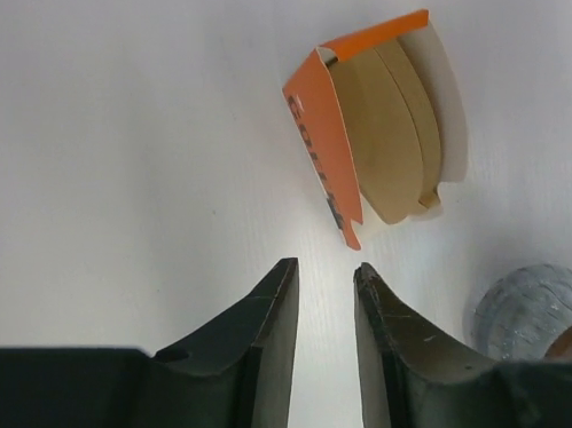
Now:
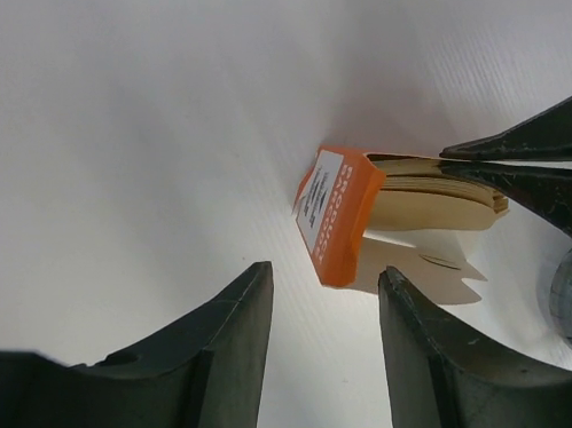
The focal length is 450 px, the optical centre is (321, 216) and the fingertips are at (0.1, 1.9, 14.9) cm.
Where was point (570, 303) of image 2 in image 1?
[490, 325]
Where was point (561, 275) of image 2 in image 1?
[486, 300]
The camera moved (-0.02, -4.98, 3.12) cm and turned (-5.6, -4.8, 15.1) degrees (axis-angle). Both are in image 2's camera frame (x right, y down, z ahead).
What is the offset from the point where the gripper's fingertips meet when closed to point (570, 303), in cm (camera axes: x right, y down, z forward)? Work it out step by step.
Match in image 1: (490, 325)
Lens distortion: small
With the camera's turn undone = (490, 325) rotated by (5.6, 4.8, -15.1) degrees = (549, 230)
Disparity in y = 230 − 303 = -73 px
Pixels from centre = 230 − 216 = 14 px
Depth = (focal length × move down − pixels from centre × move ahead) ÷ disparity = (450 × (-4.98) − 14 × 3.12) ÷ (-73) = (-2241 − 43.68) ÷ (-73) = -2284.68 ÷ (-73) = 31.3 cm
Right of the camera ≈ 17.6 cm
Down from the camera ≈ 6.1 cm
Offset = (right, down, depth) − fingertips = (17.6, 6.1, 31.3) − (0.1, 1.9, 14.9) = (17.5, 4.2, 16.4) cm
If I closed now, would that point be between the fingertips? no
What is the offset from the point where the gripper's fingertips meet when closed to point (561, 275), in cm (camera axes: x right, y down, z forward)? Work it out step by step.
Match in image 1: (486, 300)
Lens distortion: small
With the camera's turn undone = (486, 300) rotated by (5.6, 4.8, -15.1) degrees = (539, 206)
Disparity in y = 206 − 275 = -69 px
Pixels from centre = 206 − 216 = -10 px
Depth = (focal length × move down − pixels from centre × move ahead) ÷ disparity = (450 × (-4.98) − (-10) × 3.12) ÷ (-69) = (-2241 − (-31.2)) ÷ (-69) = -2209.8 ÷ (-69) = 32.0 cm
Right of the camera ≈ 17.3 cm
Down from the camera ≈ 4.2 cm
Offset = (right, down, depth) − fingertips = (17.3, 4.2, 32.0) − (0.1, 1.9, 14.9) = (17.2, 2.3, 17.1) cm
If I closed now, would that point be between the fingertips? no
